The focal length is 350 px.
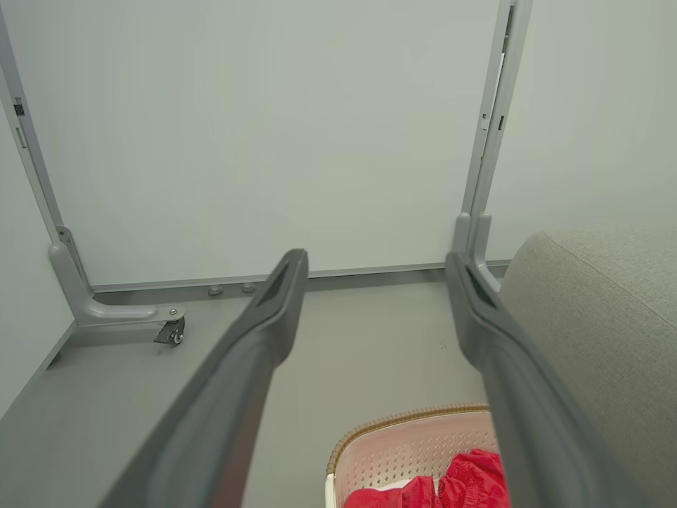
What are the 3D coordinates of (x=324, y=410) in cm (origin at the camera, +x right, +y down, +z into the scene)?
(-2.5, 29.8, 66.3)

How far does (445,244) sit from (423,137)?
1.034 ft

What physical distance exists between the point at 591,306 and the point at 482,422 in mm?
237

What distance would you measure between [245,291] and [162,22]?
0.641m

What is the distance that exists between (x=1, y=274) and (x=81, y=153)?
0.289 metres

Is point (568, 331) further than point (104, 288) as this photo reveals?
No

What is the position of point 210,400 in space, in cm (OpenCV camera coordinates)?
(-2.3, 2.7, 6.5)

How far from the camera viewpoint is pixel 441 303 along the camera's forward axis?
3.096 ft

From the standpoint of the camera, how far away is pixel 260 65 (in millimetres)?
693

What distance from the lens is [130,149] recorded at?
73.0 centimetres

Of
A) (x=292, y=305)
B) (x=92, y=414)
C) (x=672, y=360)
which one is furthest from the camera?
(x=92, y=414)

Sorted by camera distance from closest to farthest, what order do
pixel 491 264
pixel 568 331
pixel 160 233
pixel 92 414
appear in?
pixel 568 331 → pixel 92 414 → pixel 160 233 → pixel 491 264

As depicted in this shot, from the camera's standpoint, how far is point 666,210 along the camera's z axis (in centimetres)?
102.2

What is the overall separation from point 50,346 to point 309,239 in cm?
55.7

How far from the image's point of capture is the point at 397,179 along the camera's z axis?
85.5 centimetres

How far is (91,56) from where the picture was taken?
641 mm

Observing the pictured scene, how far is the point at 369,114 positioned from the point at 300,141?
0.552ft

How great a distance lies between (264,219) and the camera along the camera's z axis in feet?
2.790

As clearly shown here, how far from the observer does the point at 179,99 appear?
700 millimetres

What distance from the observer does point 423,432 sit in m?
0.500

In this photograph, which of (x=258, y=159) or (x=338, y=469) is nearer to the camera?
(x=338, y=469)

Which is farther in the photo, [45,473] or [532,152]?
[532,152]

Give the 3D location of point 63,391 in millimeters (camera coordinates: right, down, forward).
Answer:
(-534, 267, 695)
